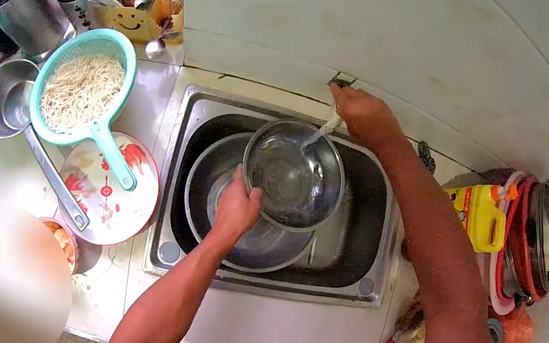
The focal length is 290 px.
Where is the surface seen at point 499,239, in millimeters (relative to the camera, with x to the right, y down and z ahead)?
(456, 114, 433)

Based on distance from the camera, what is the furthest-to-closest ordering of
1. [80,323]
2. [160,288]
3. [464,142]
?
[464,142], [80,323], [160,288]

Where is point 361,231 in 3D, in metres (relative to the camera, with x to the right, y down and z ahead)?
(0.248, 0.166, 0.773)

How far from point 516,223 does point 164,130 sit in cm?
78.4

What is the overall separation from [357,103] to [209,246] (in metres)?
0.308

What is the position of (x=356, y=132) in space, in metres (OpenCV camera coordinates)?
(0.125, -0.063, 0.427)

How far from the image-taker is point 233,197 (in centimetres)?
46.7

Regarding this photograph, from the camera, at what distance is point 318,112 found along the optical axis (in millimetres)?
619

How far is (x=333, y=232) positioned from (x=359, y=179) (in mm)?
168

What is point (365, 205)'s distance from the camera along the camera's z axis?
780 mm

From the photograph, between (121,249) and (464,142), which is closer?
(121,249)

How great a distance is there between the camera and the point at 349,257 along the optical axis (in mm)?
761

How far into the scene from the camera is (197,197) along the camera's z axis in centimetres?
61.2

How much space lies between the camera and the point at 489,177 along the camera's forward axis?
756 millimetres

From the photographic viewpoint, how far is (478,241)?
1.559 ft

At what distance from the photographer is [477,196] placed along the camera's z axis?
0.508 m

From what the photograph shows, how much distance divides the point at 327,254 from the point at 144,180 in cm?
50.6

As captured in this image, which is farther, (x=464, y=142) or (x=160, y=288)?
(x=464, y=142)

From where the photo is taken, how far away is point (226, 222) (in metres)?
0.434

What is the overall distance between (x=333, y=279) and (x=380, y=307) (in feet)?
0.584

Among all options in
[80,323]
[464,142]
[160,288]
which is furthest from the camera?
[464,142]

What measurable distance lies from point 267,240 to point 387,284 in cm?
30.9
